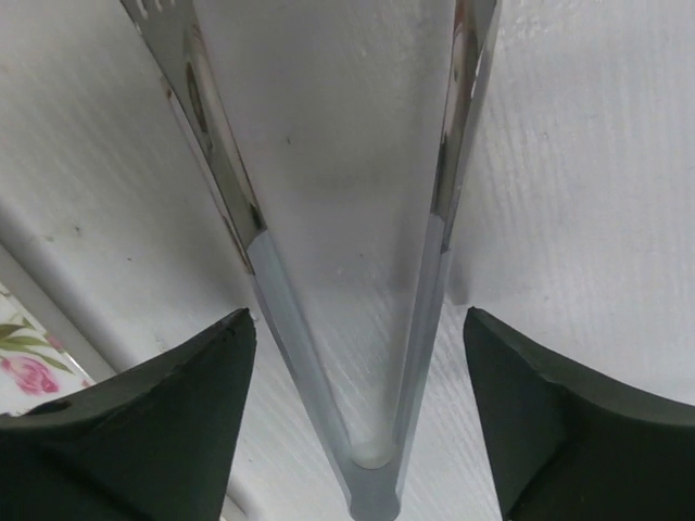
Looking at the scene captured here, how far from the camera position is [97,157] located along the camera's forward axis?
0.425ft

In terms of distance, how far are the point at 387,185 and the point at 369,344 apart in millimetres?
60

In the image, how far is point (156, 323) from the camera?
0.522 feet

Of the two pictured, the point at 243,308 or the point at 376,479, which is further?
the point at 376,479

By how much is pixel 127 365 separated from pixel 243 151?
93 mm

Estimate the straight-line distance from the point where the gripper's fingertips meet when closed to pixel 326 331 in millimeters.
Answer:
17

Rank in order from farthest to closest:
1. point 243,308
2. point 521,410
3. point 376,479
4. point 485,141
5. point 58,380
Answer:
1. point 376,479
2. point 58,380
3. point 243,308
4. point 485,141
5. point 521,410

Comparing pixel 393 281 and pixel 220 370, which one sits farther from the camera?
pixel 393 281

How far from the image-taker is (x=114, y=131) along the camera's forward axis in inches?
4.95

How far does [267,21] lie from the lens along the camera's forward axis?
0.112 m

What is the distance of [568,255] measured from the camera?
145mm

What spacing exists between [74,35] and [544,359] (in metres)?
0.132

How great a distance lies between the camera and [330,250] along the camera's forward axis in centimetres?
14.4

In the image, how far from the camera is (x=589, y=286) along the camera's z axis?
0.151 metres

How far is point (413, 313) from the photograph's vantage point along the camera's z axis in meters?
0.157

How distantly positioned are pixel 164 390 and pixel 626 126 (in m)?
0.129

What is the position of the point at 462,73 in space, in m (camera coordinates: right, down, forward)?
(0.029, -0.047, 0.117)

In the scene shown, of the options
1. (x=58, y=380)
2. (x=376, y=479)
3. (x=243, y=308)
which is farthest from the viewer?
(x=376, y=479)

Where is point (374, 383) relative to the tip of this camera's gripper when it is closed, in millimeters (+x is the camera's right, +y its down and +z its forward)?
(6, 27, 24)

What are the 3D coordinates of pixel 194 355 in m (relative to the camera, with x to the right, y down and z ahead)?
(-0.034, 0.021, 0.105)

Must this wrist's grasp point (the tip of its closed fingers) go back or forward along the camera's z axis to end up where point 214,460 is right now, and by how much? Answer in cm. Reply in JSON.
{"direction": "back", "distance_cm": 3.6}

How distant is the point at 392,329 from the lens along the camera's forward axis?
0.525 feet

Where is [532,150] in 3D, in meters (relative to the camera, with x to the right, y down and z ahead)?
(0.051, -0.030, 0.127)

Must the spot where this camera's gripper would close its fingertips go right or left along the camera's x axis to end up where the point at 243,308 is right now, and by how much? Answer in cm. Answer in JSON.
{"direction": "left", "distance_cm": 3.7}

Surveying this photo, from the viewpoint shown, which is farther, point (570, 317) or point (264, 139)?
point (570, 317)

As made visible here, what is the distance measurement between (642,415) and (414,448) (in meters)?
0.140
